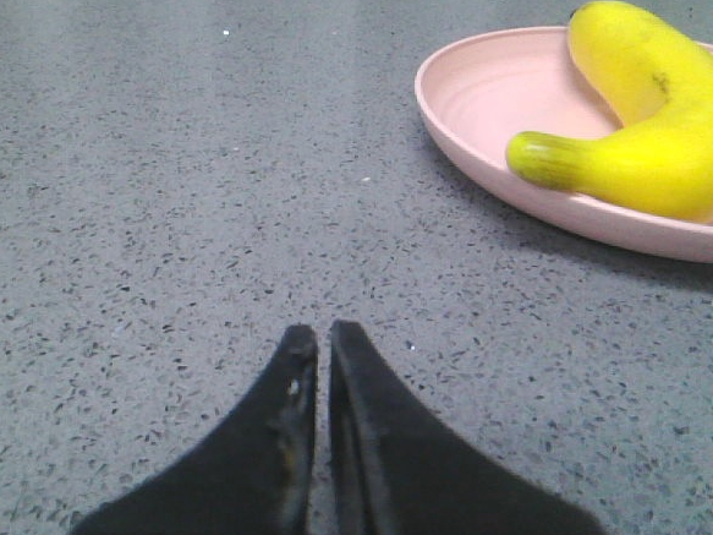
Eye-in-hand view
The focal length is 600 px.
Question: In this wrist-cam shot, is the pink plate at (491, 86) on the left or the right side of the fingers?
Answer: Right.

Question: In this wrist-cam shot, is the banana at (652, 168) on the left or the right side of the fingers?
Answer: Right.

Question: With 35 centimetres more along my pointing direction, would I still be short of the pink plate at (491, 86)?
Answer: No.

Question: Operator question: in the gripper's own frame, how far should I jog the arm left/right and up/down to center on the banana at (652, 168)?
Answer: 4.2 inches to the right, 0.8 inches up.

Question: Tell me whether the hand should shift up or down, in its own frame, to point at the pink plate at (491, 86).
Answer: Up.

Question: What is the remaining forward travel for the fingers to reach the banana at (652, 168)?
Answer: 3.5 inches.

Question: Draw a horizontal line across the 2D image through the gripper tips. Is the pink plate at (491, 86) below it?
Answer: No.

